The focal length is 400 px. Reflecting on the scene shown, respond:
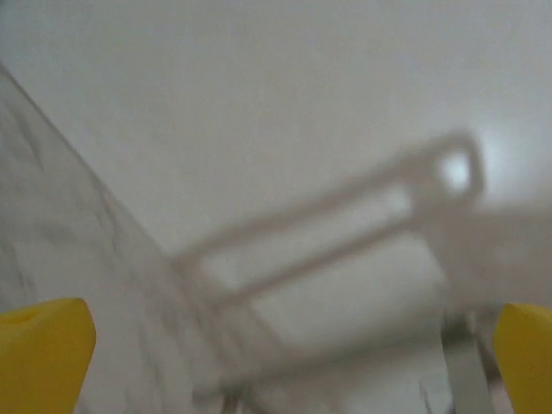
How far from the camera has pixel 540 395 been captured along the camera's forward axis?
0.08 m

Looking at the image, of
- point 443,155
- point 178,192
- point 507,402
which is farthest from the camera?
point 178,192

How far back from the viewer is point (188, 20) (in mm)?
433

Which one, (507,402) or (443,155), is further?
(443,155)

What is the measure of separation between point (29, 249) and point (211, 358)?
284mm

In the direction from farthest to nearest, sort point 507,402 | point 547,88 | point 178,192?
1. point 178,192
2. point 547,88
3. point 507,402

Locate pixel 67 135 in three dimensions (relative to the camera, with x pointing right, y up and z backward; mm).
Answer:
(-284, 98, -550)

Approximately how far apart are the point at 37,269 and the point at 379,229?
15.37 inches

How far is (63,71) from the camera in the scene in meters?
0.51

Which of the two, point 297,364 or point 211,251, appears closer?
point 297,364

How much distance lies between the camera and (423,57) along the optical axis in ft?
1.25

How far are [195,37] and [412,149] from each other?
26.8 cm

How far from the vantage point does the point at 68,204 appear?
51.4 centimetres

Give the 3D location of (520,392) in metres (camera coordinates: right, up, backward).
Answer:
(0.052, -0.040, -0.084)

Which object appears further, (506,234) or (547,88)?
(506,234)

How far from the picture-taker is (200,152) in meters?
0.50

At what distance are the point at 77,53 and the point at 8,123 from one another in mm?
122

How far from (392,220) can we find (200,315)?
0.32 m

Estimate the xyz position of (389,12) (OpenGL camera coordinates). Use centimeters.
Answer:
(10.9, 18.6, -37.3)

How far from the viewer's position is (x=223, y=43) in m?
0.43

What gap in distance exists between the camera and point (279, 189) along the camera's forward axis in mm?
496

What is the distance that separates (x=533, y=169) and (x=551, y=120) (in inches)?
2.05

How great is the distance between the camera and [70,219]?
50.6 centimetres
